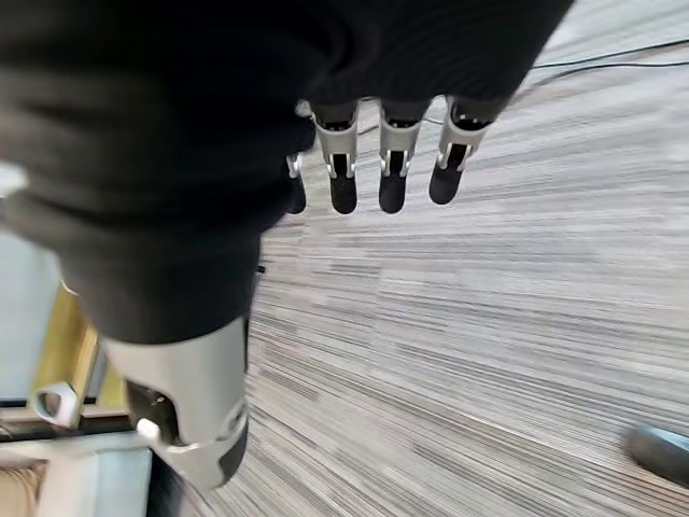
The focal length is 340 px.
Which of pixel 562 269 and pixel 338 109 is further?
pixel 562 269

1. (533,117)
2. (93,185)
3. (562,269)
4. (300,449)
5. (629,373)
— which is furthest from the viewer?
(300,449)

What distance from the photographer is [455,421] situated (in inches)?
25.29

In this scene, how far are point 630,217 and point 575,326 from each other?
0.632 feet

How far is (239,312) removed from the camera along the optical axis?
0.064m

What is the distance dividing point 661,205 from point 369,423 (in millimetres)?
664

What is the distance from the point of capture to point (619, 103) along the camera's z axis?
1.848 feet

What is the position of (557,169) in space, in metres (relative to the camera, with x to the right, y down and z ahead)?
(0.414, -0.197, 0.613)

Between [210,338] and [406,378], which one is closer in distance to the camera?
[210,338]

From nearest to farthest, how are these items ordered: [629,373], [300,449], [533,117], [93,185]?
[93,185] < [629,373] < [533,117] < [300,449]

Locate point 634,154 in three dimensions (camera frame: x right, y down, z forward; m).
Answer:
(0.492, -0.198, 0.537)

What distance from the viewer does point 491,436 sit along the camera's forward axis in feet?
1.956

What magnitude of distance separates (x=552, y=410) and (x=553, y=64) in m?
0.648

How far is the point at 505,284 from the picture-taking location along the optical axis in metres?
0.634

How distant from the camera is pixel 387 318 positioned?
799 millimetres

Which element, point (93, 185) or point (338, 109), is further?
point (338, 109)

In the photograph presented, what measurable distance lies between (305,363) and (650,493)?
2.368ft

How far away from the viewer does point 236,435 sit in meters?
0.077

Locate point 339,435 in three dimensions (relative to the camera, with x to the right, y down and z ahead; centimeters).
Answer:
(2.3, 38.8, 82.2)

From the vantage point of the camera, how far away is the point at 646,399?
0.469 meters

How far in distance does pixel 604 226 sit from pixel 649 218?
2.23 inches

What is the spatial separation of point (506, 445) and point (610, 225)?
40.4 cm

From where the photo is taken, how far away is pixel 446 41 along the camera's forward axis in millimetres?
55
